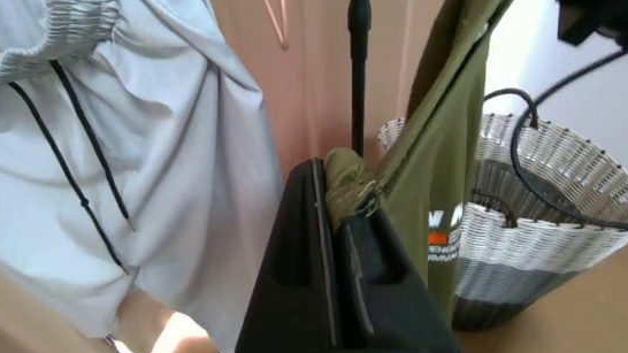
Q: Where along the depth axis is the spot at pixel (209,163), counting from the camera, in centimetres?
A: 31.9 centimetres
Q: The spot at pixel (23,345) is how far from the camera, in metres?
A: 0.662 metres
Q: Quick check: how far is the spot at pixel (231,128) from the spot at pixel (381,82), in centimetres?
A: 66.6 centimetres
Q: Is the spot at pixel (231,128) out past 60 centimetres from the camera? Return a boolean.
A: false
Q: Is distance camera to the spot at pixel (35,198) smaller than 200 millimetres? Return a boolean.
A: false
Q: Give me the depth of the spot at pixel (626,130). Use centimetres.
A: 108.8 centimetres
